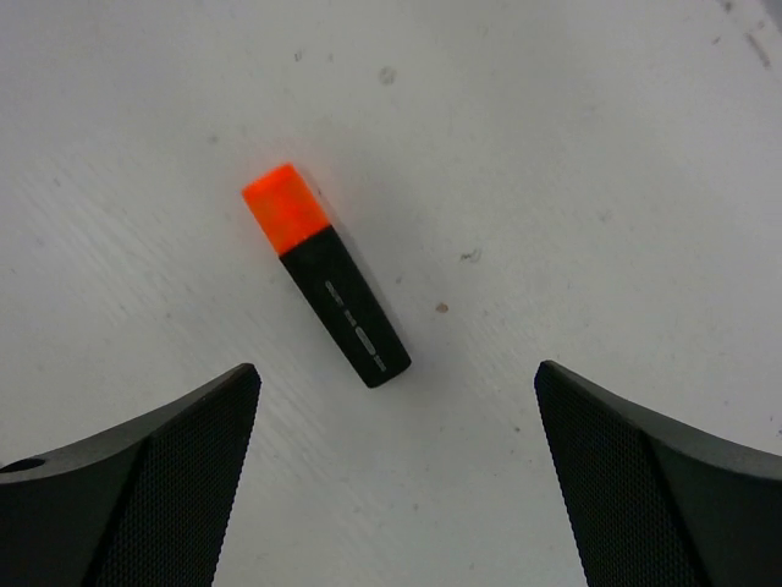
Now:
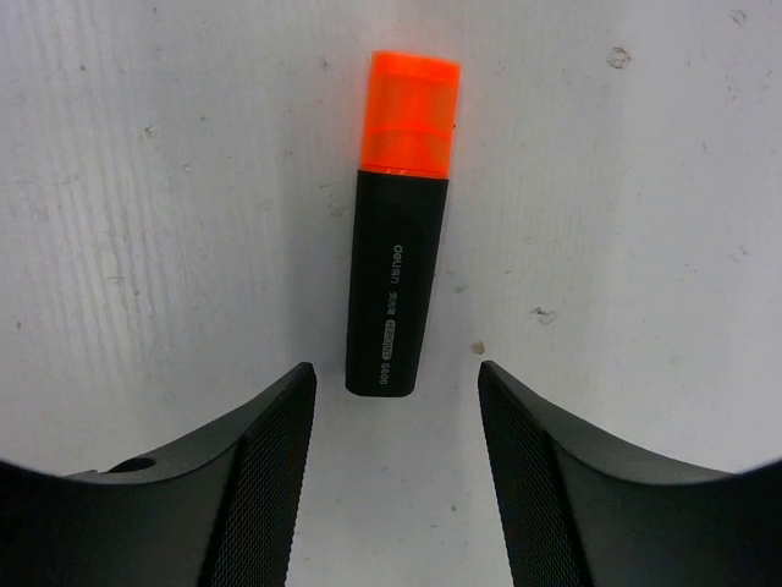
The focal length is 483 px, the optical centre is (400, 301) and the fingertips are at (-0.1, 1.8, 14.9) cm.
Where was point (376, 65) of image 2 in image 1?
[246, 196]
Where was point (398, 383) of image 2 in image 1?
[397, 365]
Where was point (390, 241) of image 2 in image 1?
[323, 282]
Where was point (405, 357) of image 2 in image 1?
[388, 346]
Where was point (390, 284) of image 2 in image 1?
[340, 307]
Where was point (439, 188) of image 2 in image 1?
[329, 234]
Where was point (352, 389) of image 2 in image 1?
[370, 385]
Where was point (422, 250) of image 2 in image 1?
[348, 274]
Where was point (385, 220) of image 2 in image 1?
[313, 271]
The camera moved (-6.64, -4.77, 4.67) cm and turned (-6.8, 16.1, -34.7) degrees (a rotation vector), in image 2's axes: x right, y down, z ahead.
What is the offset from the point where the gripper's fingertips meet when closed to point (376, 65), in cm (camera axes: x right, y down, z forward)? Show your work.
In image 1: (246, 196)
Lens distortion: small
Without the rotation = (246, 196) rotated by (6.8, -16.1, 34.7) degrees = (202, -6)
Shift in x = 202 − 376 = -174 px
Pixels from centre = 202 − 400 = -198 px
Depth = (focal length × move right − pixels from centre × move ahead) / shift = (483 × (-6.64) − (-198) × 4.67) / (-174) = (-3207.12 − (-924.66)) / (-174) = -2282.46 / (-174) = 13.1 cm
Right of the camera = (x − centre x) × depth / focal length = (376 − 400) × 13.1 / 483 = -0.7 cm
Down from the camera = (y − centre y) × depth / focal length = (65 − 301) × 13.1 / 483 = -6.4 cm
From the fingertips = (right, down, depth) − fingertips = (-0.7, -6.4, 13.1) − (-0.1, 1.8, 14.9) = (-0.6, -8.2, -1.8) cm
Would the fingertips close on that exact spot? no
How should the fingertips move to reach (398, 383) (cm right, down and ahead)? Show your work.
In image 1: (397, 365)
Lens distortion: small
Without the rotation = (397, 365) rotated by (6.8, -16.1, 34.7) degrees = (245, 257)
Shift in x = 245 − 398 = -153 px
Pixels from centre = 245 − 400 = -155 px
Depth = (focal length × move right − pixels from centre × move ahead) / shift = (483 × (-6.64) − (-155) × 4.67) / (-153) = (-3207.12 − (-723.85)) / (-153) = -2483.27 / (-153) = 16.2 cm
Right of the camera = (x − centre x) × depth / focal length = (398 − 400) × 16.2 / 483 = -0.1 cm
Down from the camera = (y − centre y) × depth / focal length = (383 − 301) × 16.2 / 483 = 2.8 cm
From the fingertips = (right, down, depth) − fingertips = (-0.1, 2.8, 16.2) − (-0.1, 1.8, 14.9) = (0.0, 1.0, 1.3) cm
Would the fingertips close on that exact spot? maybe
